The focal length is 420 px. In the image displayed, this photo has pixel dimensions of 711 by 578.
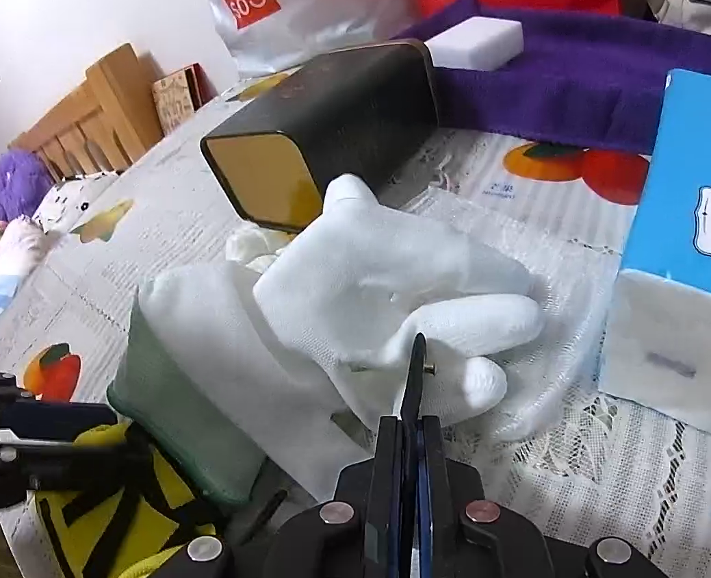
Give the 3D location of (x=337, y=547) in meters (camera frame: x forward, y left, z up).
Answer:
(0.069, 0.005, -0.048)

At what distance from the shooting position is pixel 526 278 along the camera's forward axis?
0.13m

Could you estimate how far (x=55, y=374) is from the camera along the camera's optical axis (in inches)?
8.59

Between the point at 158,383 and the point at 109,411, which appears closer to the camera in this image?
the point at 158,383

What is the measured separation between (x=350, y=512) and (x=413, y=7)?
529 millimetres

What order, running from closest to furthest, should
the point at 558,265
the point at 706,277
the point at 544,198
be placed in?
the point at 706,277, the point at 558,265, the point at 544,198

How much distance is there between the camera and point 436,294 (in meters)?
0.13

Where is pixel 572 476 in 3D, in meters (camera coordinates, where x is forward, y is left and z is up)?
(0.099, -0.060, -0.053)

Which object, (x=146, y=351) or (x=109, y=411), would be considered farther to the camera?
(x=109, y=411)

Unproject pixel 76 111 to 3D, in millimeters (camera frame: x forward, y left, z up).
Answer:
(942, 816, 519)

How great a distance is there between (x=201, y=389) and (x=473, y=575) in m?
0.09

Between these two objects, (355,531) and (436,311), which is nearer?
(355,531)

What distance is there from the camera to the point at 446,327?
12.2cm

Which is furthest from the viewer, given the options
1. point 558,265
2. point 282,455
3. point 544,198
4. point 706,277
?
point 544,198

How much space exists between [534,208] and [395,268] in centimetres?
9.4

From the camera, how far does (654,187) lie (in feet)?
0.30

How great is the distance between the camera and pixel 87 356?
216 millimetres

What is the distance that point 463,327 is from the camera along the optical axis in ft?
0.40

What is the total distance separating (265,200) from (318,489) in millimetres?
151

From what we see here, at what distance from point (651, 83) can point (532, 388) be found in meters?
0.27

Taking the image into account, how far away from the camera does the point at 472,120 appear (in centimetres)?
23.9

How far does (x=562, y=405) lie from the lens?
0.377 feet

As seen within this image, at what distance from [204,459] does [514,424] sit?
10.0cm
